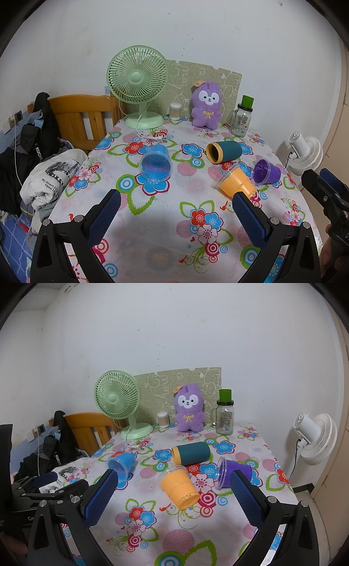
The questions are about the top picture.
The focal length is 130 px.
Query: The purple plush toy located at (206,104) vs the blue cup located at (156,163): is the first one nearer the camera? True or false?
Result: false
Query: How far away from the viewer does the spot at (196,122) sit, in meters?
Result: approximately 0.577 m
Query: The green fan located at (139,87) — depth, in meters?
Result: approximately 0.397 m
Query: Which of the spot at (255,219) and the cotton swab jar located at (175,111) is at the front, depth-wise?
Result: the spot at (255,219)
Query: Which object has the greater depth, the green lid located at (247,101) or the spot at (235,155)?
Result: the green lid located at (247,101)
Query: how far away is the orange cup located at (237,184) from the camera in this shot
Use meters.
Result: approximately 0.255 m
